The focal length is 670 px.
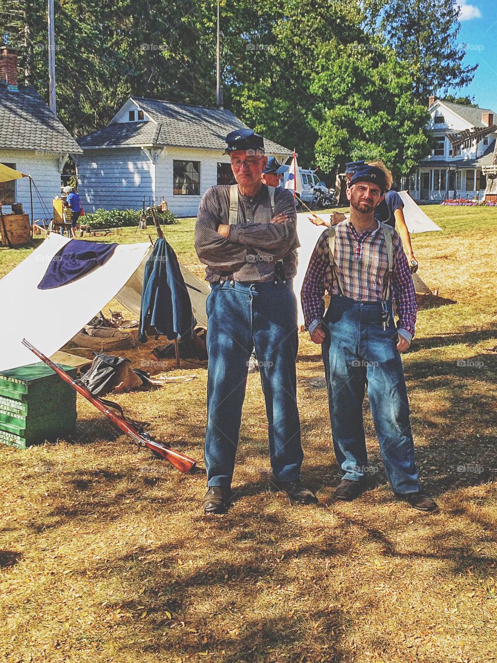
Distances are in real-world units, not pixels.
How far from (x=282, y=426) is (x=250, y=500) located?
1.91 feet

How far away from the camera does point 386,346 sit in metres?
3.96

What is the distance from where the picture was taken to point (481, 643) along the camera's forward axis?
289 cm

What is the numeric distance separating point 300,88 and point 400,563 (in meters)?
40.2

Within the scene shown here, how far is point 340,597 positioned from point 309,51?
43.0 meters

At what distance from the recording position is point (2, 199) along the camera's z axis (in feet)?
77.5

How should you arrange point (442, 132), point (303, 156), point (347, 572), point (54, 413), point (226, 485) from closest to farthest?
point (347, 572)
point (226, 485)
point (54, 413)
point (303, 156)
point (442, 132)

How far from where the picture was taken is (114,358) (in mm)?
7064

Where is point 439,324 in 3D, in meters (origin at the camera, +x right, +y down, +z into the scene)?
(2.85, -0.11, 10.00)

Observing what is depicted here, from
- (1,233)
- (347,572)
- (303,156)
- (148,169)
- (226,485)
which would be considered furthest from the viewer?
(303,156)

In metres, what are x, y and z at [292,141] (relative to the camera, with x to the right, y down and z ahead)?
(2.63, -11.31, 39.80)

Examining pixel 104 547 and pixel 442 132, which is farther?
pixel 442 132

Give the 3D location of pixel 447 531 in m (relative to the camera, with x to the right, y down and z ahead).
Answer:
(1.14, 1.15, 3.84)

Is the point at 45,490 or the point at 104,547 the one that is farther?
the point at 45,490

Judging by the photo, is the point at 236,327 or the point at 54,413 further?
the point at 54,413

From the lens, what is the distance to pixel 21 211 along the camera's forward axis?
67.6ft

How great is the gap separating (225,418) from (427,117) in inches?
1516

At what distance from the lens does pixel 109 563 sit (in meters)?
3.58

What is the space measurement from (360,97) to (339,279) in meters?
36.7

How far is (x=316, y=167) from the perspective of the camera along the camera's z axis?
41390 mm

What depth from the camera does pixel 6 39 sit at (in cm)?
3617

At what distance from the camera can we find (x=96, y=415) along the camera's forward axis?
613cm

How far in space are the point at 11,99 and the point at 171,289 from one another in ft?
71.8
